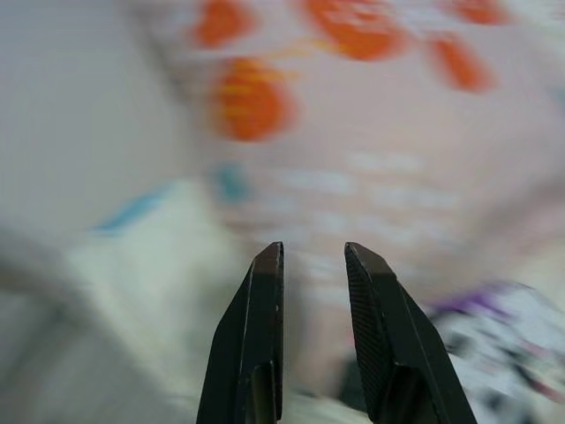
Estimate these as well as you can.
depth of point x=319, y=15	27 centimeters
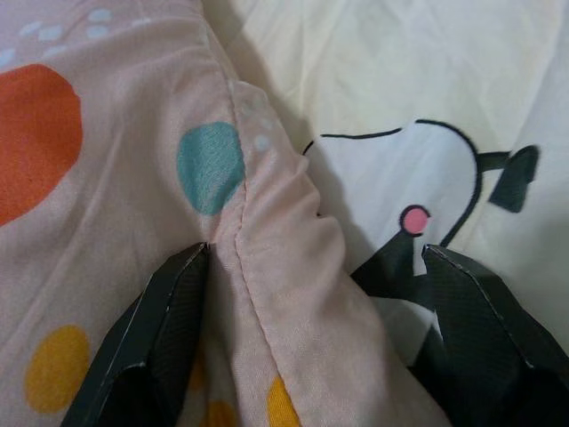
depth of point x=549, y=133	11 centimeters
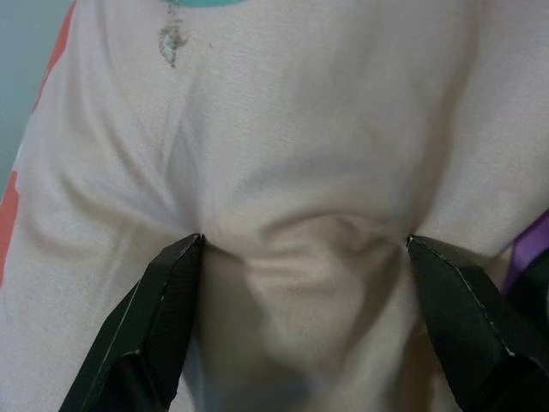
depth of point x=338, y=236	9 centimeters
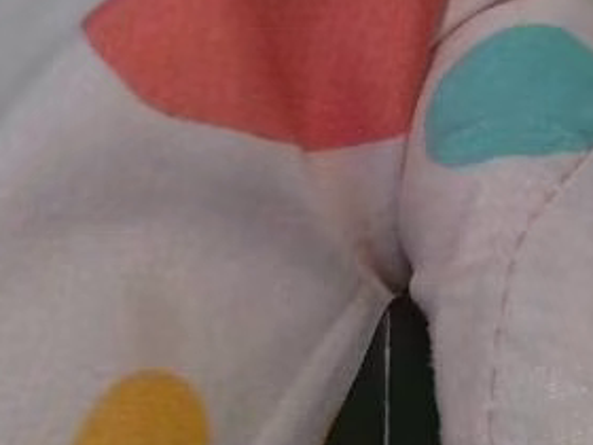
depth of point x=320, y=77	11 centimeters
